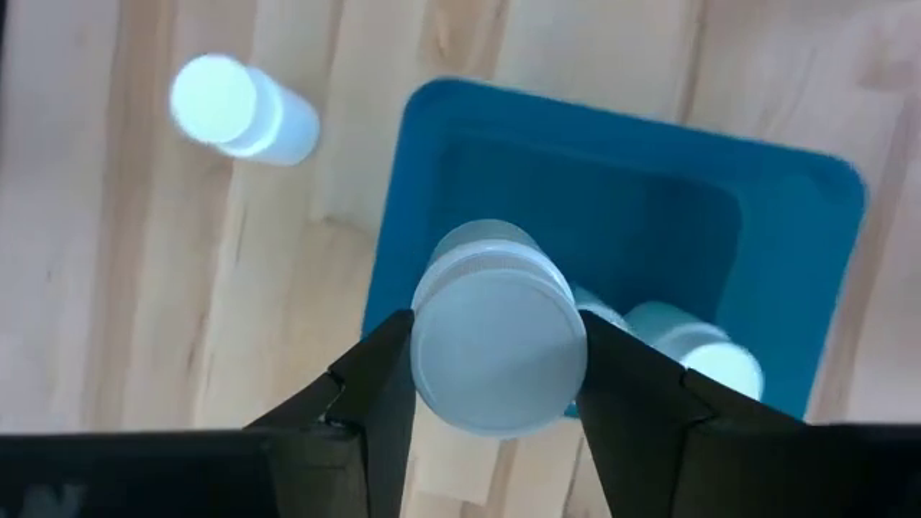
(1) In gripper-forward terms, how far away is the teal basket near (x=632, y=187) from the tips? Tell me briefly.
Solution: Estimated 152 millimeters.
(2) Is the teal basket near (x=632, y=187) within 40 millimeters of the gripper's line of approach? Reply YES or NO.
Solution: NO.
